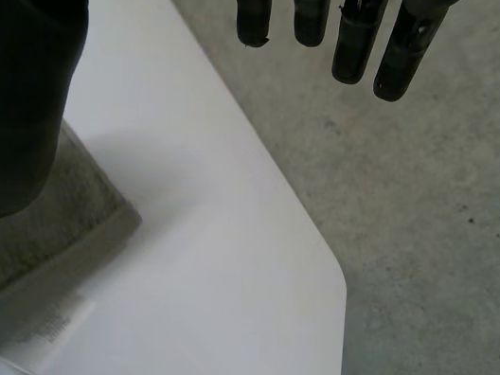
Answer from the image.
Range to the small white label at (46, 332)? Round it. 0.20 m
